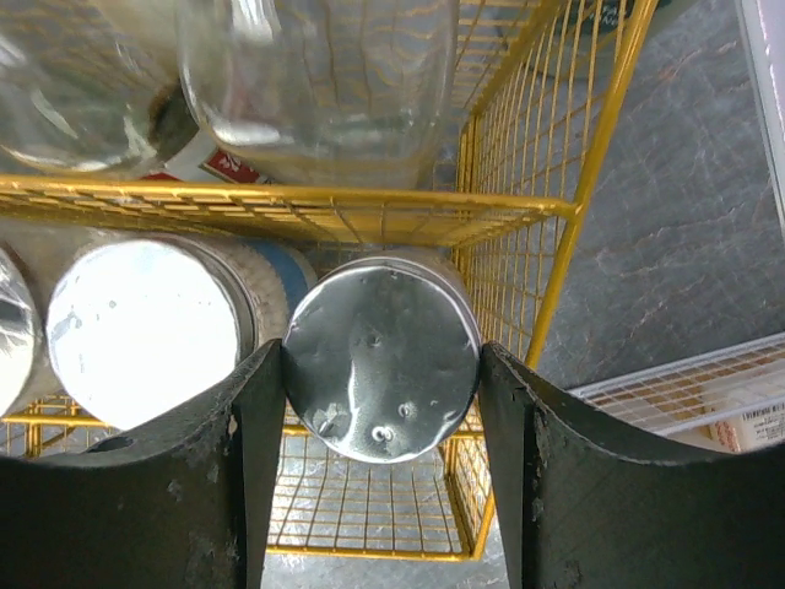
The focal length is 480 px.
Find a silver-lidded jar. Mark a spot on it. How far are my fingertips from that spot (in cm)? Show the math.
Where the fingertips would meet: at (383, 354), depth ≈ 14.9 cm
Silver-lidded jar: at (383, 340), depth ≈ 12.9 cm
Ahead = object depth - fingertip depth = 12.9 - 14.9 = -2.0 cm
Right of the fingertips ≈ 0.0 cm
Down from the fingertips ≈ -0.6 cm
Distance = √(ahead² + right² + down²) = √((-2.0)² + 0.0² + (-0.6)²) = 2.1 cm
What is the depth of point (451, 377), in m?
0.128
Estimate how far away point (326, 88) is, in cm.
9.2
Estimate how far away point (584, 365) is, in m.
0.326
